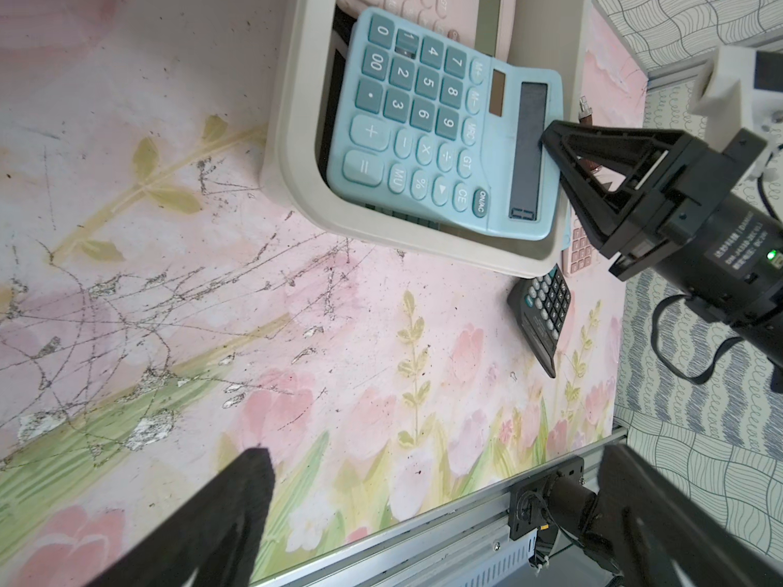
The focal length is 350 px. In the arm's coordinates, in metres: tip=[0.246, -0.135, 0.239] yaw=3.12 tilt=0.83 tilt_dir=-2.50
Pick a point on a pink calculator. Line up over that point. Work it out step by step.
Pink calculator: at (458, 0)
Going straight down, the gripper lands at: (244, 340)
Error right in the picture: about 0.136 m
Error up in the picture: about 0.254 m
Picture right, in the arm's axes = (cos(yaw), sin(yaw)) = (cos(3.12), sin(3.12)) = (-1.000, 0.022)
Picture up, in the arm's axes = (-sin(yaw), cos(yaw)) = (-0.022, -1.000)
Move = error right * picture right + error up * picture up = 0.136 * (-1.000, 0.022) + 0.254 * (-0.022, -1.000) = (-0.142, -0.251) m
New position = tip + move = (0.246, -0.135) + (-0.142, -0.251) = (0.104, -0.386) m
Length of the move = sqrt((-0.142)^2 + (-0.251)^2) = 0.288 m
Lined up before moving (within 0.02 m)? 0.288 >= 0.02, so no
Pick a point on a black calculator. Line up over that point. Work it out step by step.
Black calculator: at (541, 295)
Going straight down, the gripper lands at: (244, 340)
Error right in the picture: about 0.362 m
Error up in the picture: about 0.016 m
Picture right, in the arm's axes = (cos(yaw), sin(yaw)) = (cos(3.12), sin(3.12)) = (-1.000, 0.022)
Picture up, in the arm's axes = (-sin(yaw), cos(yaw)) = (-0.022, -1.000)
Move = error right * picture right + error up * picture up = 0.362 * (-1.000, 0.022) + 0.016 * (-0.022, -1.000) = (-0.362, -0.008) m
New position = tip + move = (0.246, -0.135) + (-0.362, -0.008) = (-0.116, -0.143) m
Length of the move = sqrt((-0.362)^2 + (-0.008)^2) = 0.362 m
Lined up before moving (within 0.02 m)? 0.362 >= 0.02, so no
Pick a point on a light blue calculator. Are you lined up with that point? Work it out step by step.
Light blue calculator: at (437, 153)
Going straight down, the gripper lands at: (244, 340)
Error right in the picture: about 0.090 m
Error up in the picture: about 0.123 m
Picture right, in the arm's axes = (cos(yaw), sin(yaw)) = (cos(3.12), sin(3.12)) = (-1.000, 0.022)
Picture up, in the arm's axes = (-sin(yaw), cos(yaw)) = (-0.022, -1.000)
Move = error right * picture right + error up * picture up = 0.090 * (-1.000, 0.022) + 0.123 * (-0.022, -1.000) = (-0.093, -0.121) m
New position = tip + move = (0.246, -0.135) + (-0.093, -0.121) = (0.153, -0.256) m
Length of the move = sqrt((-0.093)^2 + (-0.121)^2) = 0.153 m
Lined up (within 0.02 m)? 0.153 >= 0.02, so no
